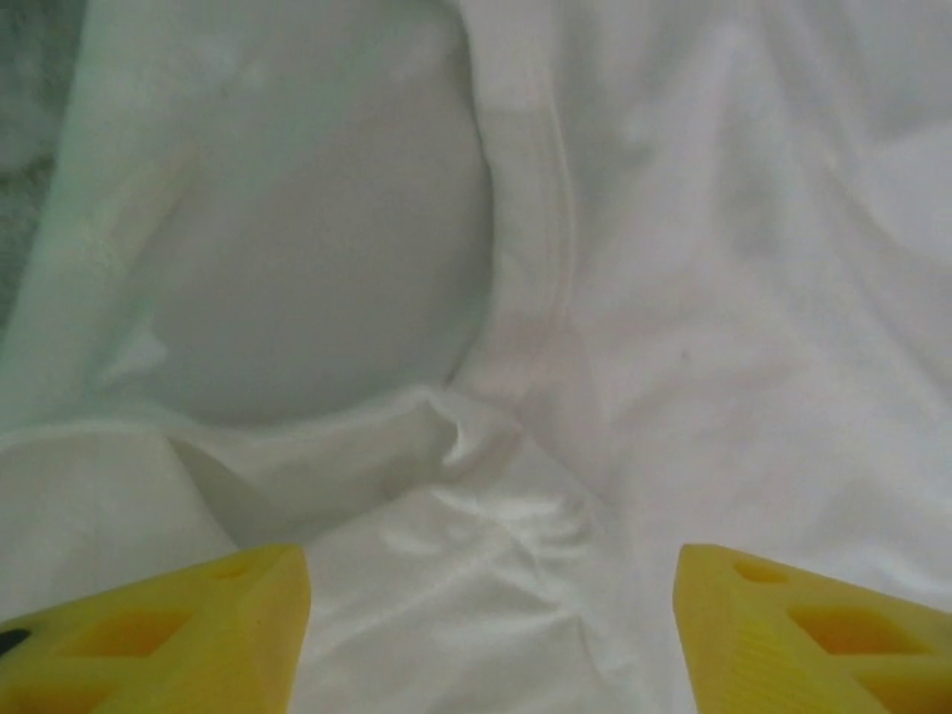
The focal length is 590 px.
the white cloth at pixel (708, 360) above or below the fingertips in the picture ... above
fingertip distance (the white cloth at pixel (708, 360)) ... 8.7 cm
